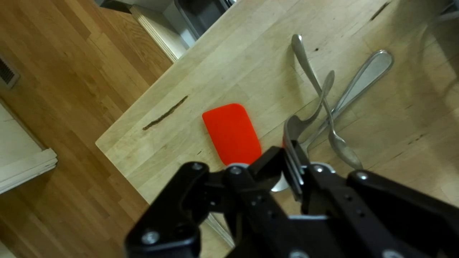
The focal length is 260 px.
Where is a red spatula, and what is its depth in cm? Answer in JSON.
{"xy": [233, 134], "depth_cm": 32.5}
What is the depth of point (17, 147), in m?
1.565
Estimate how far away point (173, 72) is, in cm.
32.6
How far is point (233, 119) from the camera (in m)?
0.320
